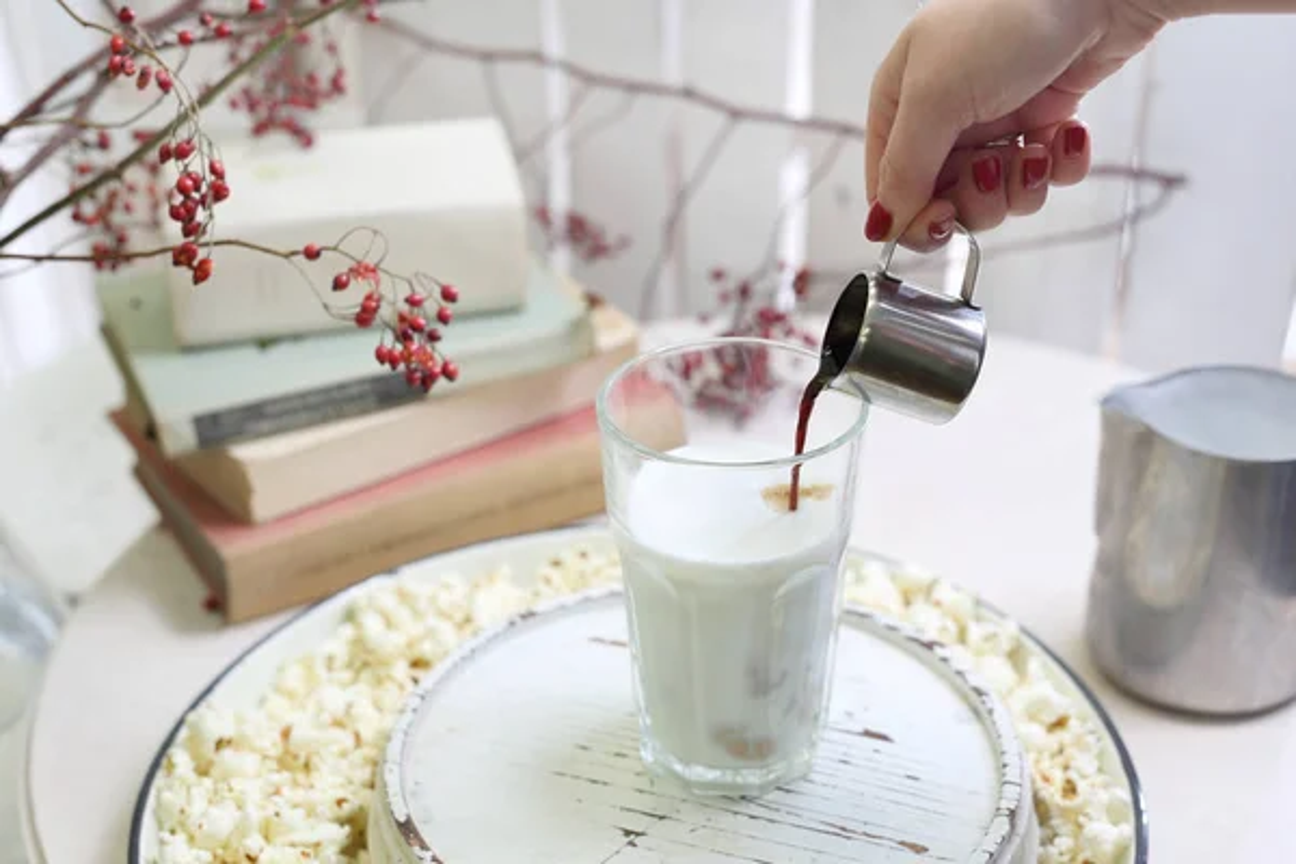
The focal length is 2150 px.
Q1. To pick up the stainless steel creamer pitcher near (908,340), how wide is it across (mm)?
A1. 50 millimetres.

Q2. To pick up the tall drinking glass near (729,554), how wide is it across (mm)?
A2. 72 millimetres.

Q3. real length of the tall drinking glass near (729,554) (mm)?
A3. 144 millimetres.

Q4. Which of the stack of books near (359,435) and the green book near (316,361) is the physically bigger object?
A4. The stack of books.

